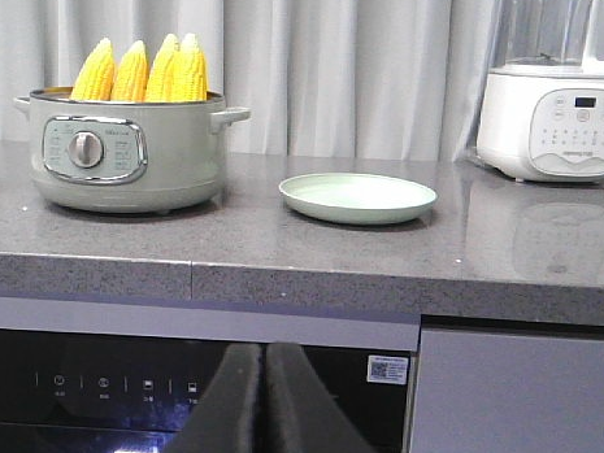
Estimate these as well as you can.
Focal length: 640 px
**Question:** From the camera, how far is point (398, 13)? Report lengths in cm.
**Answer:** 116.7 centimeters

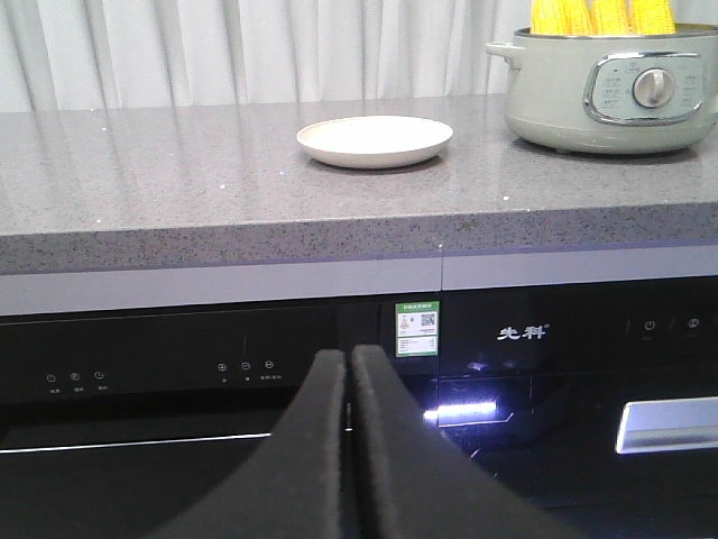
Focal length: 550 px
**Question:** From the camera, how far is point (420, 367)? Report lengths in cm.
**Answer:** 60.3 centimeters

